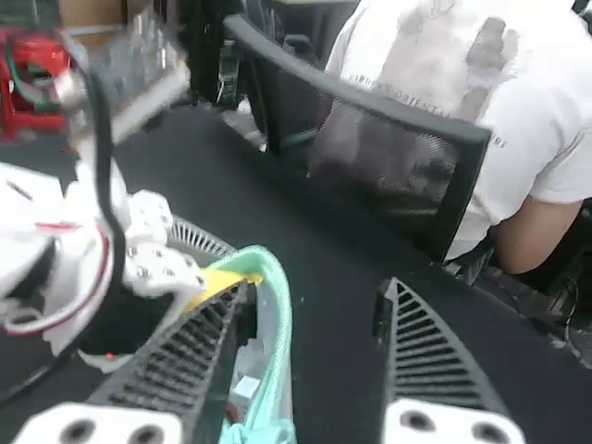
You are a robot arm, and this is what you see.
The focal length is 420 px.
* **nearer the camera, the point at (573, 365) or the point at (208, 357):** The point at (208, 357)
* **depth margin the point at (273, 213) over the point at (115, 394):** 47.3 cm
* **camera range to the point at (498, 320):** 46.3 cm
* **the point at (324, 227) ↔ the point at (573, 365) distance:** 30.6 cm
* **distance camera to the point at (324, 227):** 54.6 cm
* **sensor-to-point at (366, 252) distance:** 52.0 cm
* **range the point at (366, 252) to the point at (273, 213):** 13.1 cm
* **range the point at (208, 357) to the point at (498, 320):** 45.1 cm
